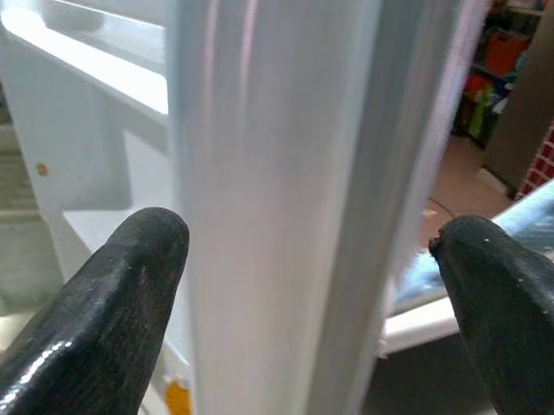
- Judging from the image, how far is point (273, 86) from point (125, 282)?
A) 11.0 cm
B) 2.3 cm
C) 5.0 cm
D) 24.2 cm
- A)
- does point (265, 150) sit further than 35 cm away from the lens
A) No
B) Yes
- A)
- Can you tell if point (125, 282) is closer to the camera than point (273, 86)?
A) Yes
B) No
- A)
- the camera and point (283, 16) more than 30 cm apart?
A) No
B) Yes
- A)
